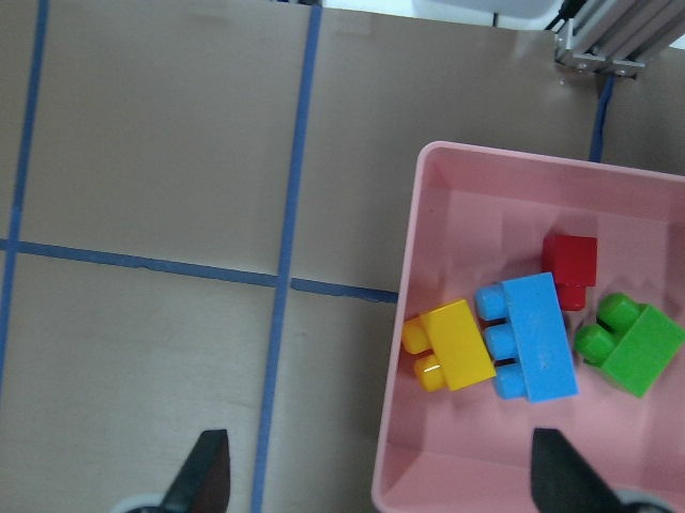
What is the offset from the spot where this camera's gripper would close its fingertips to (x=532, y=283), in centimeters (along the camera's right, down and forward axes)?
(13.0, -3.8, 21.7)

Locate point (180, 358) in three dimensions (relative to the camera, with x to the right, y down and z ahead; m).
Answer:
(-0.141, 0.085, 0.424)

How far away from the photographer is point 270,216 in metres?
0.422

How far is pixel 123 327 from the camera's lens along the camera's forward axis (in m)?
0.426

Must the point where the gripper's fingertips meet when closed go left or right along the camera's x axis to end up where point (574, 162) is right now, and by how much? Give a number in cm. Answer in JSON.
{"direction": "right", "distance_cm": 12.8}

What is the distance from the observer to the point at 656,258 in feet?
1.338

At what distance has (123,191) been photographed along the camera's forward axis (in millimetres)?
427

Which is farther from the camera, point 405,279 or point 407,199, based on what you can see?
point 407,199

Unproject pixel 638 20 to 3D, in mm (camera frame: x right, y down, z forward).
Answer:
(199, -161, 335)

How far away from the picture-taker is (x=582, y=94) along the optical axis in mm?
413

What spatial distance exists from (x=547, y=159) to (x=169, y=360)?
1.095 ft

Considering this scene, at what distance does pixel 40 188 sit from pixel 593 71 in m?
0.479

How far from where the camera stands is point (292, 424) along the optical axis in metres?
0.419

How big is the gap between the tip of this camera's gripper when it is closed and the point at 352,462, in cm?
28.1

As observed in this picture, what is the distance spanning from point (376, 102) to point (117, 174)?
0.231 meters

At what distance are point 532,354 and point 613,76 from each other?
24.2 centimetres

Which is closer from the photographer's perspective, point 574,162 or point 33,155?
point 574,162

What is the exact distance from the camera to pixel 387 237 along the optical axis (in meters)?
0.417

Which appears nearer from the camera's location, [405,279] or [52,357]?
[405,279]

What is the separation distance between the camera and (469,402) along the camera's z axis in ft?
1.350

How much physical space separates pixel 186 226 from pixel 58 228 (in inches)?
4.44

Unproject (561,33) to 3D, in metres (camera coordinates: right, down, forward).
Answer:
(0.174, -0.181, 0.398)

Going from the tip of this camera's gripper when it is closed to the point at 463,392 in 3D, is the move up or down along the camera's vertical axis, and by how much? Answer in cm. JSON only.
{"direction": "down", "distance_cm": 5.4}

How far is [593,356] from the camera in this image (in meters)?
0.382

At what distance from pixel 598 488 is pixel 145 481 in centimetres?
41.1
